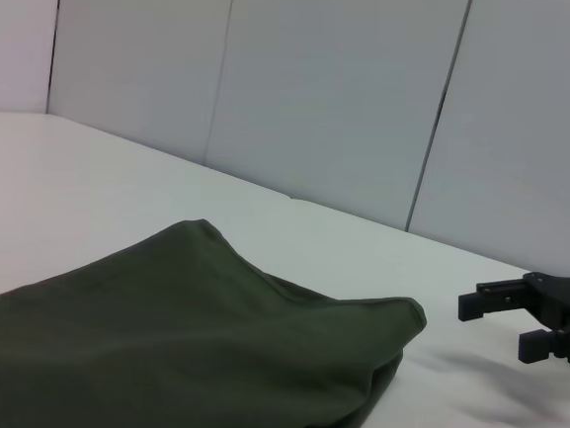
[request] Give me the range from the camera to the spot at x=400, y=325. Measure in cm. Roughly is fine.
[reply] 49
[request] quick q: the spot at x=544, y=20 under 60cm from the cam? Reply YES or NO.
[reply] NO.
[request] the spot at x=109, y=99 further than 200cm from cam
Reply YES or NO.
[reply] NO.
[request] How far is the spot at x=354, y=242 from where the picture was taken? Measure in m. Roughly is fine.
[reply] 0.77
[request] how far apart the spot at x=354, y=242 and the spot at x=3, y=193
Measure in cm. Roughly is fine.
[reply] 41
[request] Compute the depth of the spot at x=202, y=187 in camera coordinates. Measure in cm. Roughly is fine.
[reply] 90
